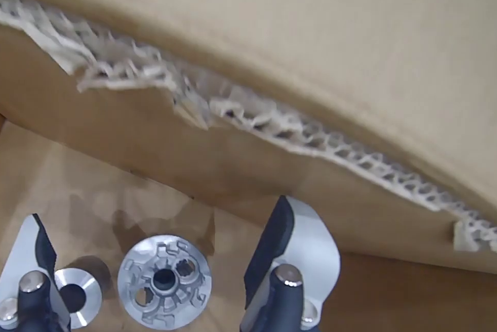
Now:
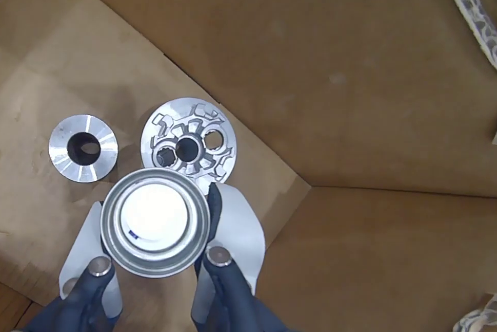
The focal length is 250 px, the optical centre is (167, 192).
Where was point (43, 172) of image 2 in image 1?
hidden
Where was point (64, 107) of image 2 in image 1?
[55, 244]
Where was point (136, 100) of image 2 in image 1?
[115, 220]
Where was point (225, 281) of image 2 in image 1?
on the gripper
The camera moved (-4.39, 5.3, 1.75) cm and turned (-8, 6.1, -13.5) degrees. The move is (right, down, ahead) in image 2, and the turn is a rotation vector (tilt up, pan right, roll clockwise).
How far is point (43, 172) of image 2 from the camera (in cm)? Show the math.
Match in image 1: hidden, so can't triangulate
Depth by eye ≈ 18.7 cm
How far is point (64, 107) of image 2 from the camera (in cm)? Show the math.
Match in image 1: (55, 244)
Lens distortion: small
Corrected for the turn = (55, 244) rotated by (8, -6.1, 13.5) degrees = (18, 179)
Disparity in y = 179 − 107 = 72 px
Pixels from centre = 179 − 192 = -13 px
Depth = (focal length × move down − pixels from centre × move ahead) / disparity = (250 × 5.3 − (-13) × 1.75) / 72 = (1325 − (-22.75)) / 72 = 1347.75 / 72 = 18.7 cm
